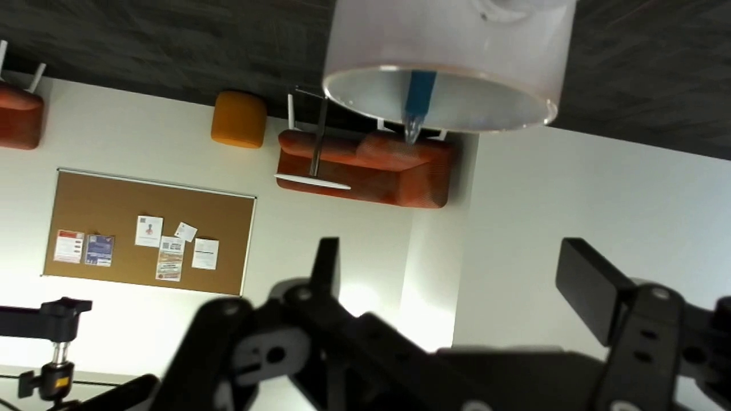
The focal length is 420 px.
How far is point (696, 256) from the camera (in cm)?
322.5
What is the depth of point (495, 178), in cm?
307.2
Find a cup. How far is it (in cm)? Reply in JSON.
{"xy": [457, 40], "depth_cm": 12.5}
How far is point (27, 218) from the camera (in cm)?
438.2
